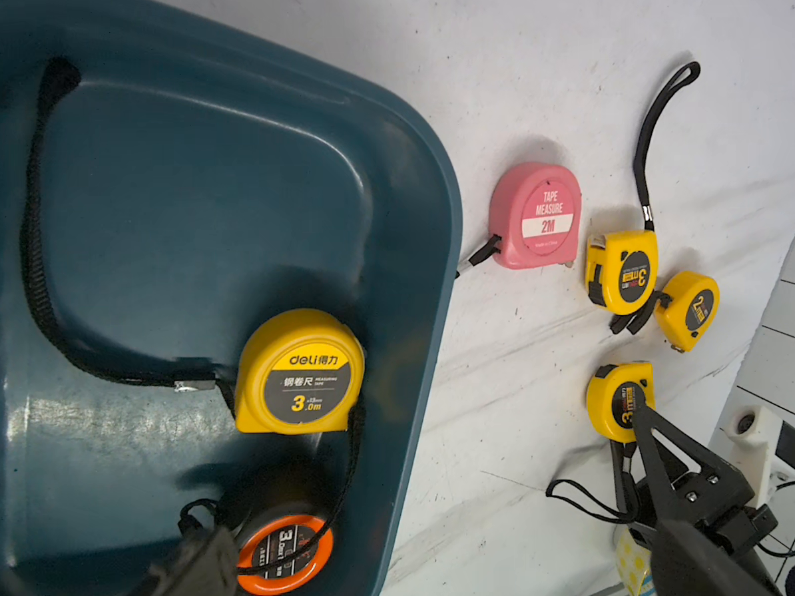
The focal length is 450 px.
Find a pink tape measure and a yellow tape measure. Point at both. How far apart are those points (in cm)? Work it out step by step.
Pink tape measure: pixel (534, 209), depth ≈ 25.7 cm
Yellow tape measure: pixel (299, 383), depth ≈ 20.1 cm
Difference across the image ≈ 14.5 cm
Depth difference = 25.7 − 20.1 = 5.6 cm
Total distance = √(difference across the image² + depth difference²) = √(14.5² + 5.6²) = 15.5 cm
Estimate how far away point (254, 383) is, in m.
0.19
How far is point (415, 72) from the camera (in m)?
0.22
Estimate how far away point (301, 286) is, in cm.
21.6
